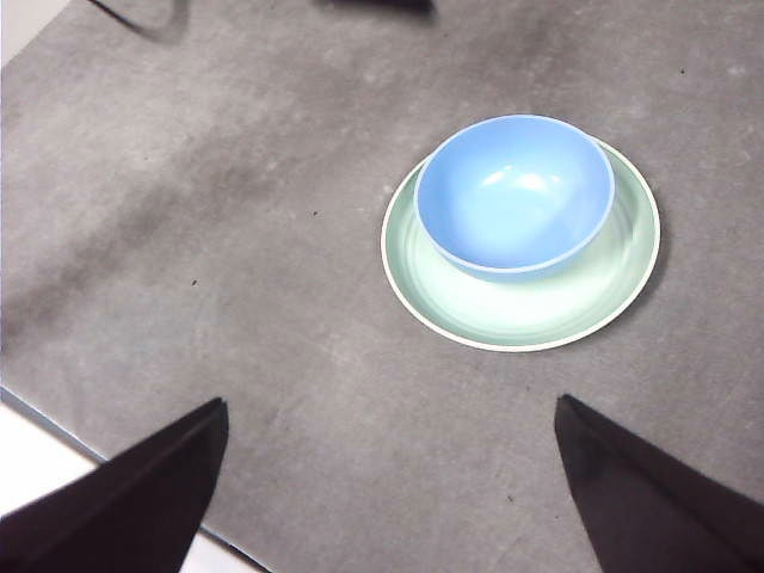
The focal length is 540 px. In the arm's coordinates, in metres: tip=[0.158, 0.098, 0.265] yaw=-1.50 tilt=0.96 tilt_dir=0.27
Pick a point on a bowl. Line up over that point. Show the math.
Bowl: at (517, 196)
Going straight down, the gripper lands at: (501, 546)
Gap right in the picture ≈ 0.041 m
Gap up in the picture ≈ 0.256 m
Picture right, in the arm's axes = (cos(yaw), sin(yaw)) = (cos(-1.50), sin(-1.50)) = (0.071, -0.997)
Picture up, in the arm's axes = (-sin(yaw), cos(yaw)) = (0.997, 0.071)
Move = gap right × picture right + gap up × picture up = 0.041 × (0.071, -0.997) + 0.256 × (0.997, 0.071) = (0.258, -0.023) m
Target = tip + move = (0.158, 0.098) + (0.258, -0.023) = (0.416, 0.075) m
Length of the move = √(0.258² + (-0.023)²) = 0.259 m
Lined up before moving (within 0.02 m)? 0.259 ≥ 0.02, so no
